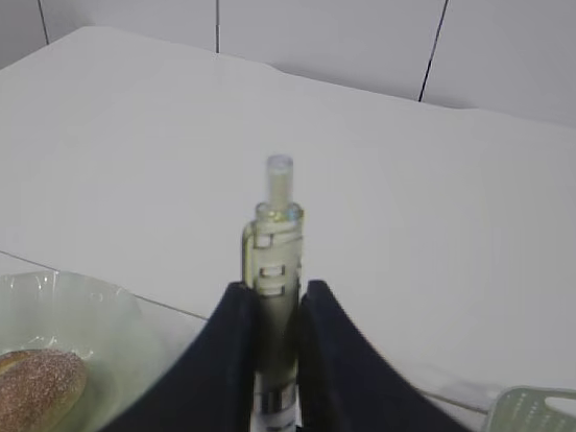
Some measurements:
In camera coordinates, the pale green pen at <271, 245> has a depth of 10.7 centimeters.
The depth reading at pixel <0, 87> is 83.8 centimeters.
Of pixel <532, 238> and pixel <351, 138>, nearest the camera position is pixel <532, 238>.
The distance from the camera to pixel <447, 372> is 48.8 centimeters.
